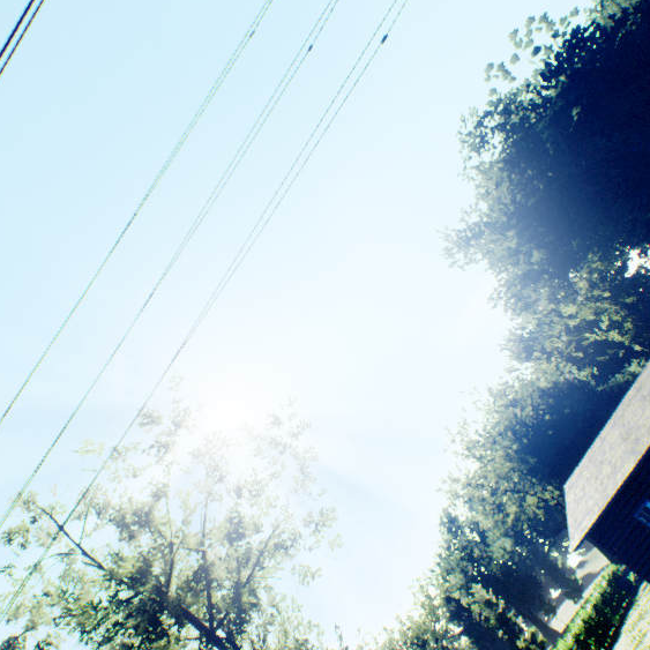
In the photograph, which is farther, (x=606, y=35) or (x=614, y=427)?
(x=606, y=35)

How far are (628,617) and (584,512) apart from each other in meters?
21.8

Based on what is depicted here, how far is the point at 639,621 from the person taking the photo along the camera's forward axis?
79.6ft

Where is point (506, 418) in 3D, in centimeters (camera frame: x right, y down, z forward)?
(1963, 1008, 3897)

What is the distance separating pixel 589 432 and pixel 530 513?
25.8 meters

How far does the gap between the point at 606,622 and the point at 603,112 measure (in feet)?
141

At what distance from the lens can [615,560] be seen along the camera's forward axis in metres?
67.2

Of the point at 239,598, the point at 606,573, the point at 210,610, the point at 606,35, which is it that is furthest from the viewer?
the point at 606,573

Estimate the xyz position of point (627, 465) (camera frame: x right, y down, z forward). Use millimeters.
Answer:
(13062, 6067, 15390)

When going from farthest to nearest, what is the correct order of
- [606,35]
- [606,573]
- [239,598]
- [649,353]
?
[649,353] → [606,573] → [606,35] → [239,598]

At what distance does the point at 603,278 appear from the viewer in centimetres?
4512

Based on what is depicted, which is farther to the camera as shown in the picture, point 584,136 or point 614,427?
point 584,136

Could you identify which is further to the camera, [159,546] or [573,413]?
[573,413]

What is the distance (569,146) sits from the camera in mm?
32974

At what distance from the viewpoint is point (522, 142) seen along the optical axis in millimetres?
36423

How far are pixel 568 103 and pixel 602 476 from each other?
29877mm

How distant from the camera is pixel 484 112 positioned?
40.6 m

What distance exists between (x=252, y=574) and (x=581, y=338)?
53.2m

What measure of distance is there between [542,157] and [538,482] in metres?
34.2

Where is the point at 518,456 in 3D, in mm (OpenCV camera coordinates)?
(22212, 14997, 41166)

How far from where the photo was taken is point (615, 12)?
4295 cm

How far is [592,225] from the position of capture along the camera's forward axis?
119 feet

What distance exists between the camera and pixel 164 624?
1760 cm
